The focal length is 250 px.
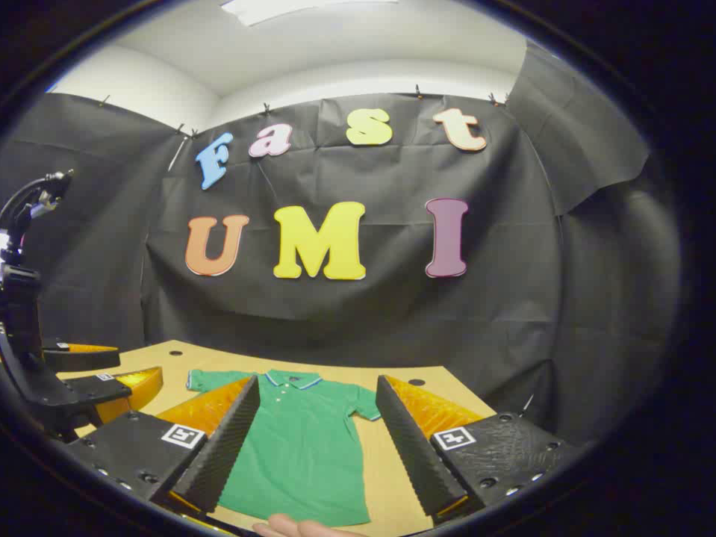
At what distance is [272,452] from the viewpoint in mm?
278

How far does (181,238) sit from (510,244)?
1358mm

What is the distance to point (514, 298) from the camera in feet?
2.303

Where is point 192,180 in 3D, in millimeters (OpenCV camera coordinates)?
(-833, -537, 930)

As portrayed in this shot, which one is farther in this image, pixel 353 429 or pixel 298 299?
pixel 298 299

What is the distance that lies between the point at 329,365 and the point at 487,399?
63.5 centimetres

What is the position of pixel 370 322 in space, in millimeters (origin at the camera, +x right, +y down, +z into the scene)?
(48, 213, 818)

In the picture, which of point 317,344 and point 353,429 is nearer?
point 353,429

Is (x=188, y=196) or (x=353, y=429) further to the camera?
(x=188, y=196)

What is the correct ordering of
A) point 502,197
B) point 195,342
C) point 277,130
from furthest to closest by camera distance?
point 277,130 → point 195,342 → point 502,197

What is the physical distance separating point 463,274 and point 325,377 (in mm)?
596

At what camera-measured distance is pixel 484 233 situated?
2.473ft

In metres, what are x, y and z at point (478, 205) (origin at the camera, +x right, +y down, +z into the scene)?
(0.448, -0.260, 0.759)

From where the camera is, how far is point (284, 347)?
83.4cm

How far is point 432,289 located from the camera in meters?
0.788

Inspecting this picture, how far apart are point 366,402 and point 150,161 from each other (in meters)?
1.592

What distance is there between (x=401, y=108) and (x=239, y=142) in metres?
0.809

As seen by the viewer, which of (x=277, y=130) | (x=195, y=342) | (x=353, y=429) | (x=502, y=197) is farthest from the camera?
(x=277, y=130)

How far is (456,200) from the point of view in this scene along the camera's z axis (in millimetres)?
771

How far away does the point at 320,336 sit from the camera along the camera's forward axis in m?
0.827

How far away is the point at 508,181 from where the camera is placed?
28.82 inches

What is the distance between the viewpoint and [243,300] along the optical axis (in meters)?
0.832

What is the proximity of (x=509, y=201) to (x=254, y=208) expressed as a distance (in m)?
1.013
